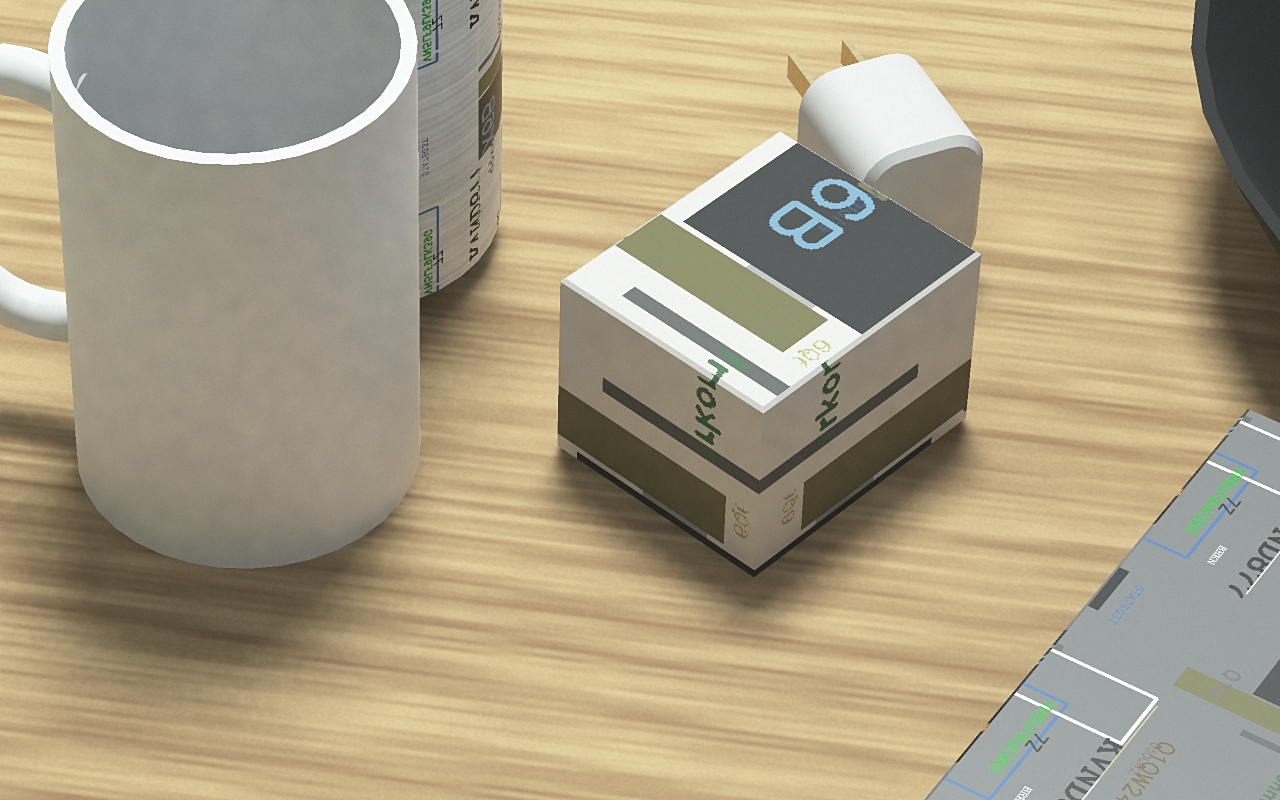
For this image, determine the depth of the plug near 893,136. Answer in a sentence.

Relative to the camera, the plug near 893,136 sits at a depth of 1.028 m.

Distance from the box near 766,351 to the plug near 893,136? Answer in a sentence.

The direct distance between the plug near 893,136 and the box near 766,351 works out to 0.080 m.

the depth at the box near 766,351? Answer in a sentence.

The box near 766,351 lies at roughly 0.968 m from the camera.

distance from camera to the point at 1177,134? Answer in a sentence.

The depth of the point at 1177,134 is 1.090 m.

So how far away from us is the point at 895,409 in this picture? Answer in a sentence.

From where the picture was taken, the point at 895,409 is about 0.996 m away.

